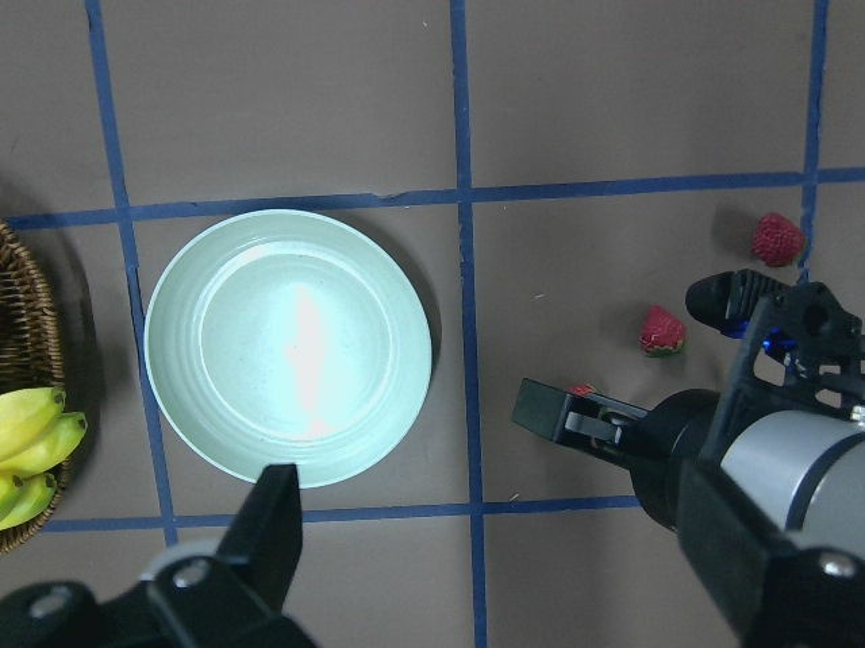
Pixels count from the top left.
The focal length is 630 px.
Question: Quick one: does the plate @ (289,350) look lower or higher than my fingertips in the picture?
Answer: Higher.

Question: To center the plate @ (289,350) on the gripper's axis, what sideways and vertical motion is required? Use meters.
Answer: 0.129 meters to the left and 0.043 meters down.

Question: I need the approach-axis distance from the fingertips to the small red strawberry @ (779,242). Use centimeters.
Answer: ~27.8 centimeters.

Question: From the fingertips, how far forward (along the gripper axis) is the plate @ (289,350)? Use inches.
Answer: ~11.5 inches.

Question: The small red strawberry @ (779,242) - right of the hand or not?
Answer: Yes.

